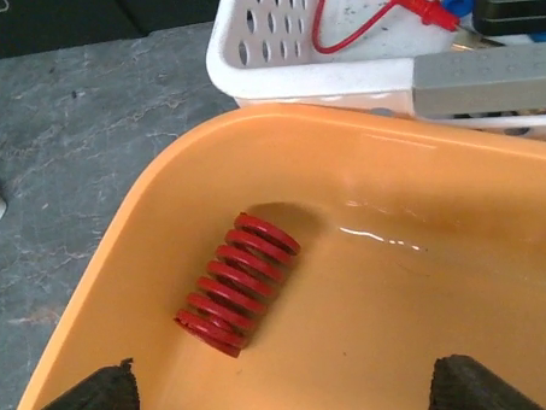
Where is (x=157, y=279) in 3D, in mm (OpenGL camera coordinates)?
(-42, -27, -169)

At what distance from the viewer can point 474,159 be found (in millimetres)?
129

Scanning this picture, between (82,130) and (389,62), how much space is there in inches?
8.08

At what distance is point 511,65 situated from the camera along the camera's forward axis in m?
0.119

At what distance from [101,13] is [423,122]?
8.51 inches

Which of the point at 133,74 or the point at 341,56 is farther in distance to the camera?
the point at 133,74

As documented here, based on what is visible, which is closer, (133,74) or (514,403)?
(514,403)

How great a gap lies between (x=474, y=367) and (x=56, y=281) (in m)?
0.212

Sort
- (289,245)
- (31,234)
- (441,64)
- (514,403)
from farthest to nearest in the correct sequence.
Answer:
1. (31,234)
2. (289,245)
3. (441,64)
4. (514,403)

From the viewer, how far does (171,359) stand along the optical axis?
0.185 m

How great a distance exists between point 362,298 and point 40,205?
7.34 inches

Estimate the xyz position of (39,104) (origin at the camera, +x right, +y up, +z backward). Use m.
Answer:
(-0.149, 0.064, -0.298)

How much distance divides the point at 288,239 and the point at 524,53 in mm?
98

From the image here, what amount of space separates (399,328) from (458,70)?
97mm

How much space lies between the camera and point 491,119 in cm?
13.7

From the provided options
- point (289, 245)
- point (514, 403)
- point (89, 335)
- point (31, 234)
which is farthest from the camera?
point (31, 234)

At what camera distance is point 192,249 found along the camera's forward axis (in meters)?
0.181

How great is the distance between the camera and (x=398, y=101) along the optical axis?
0.132 meters

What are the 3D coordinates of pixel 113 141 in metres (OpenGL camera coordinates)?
(-0.090, 0.036, -0.264)

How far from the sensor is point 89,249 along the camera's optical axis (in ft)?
0.779

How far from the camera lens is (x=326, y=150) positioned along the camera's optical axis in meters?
0.157

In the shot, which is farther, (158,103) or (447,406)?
(158,103)

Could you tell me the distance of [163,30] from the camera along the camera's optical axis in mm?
290
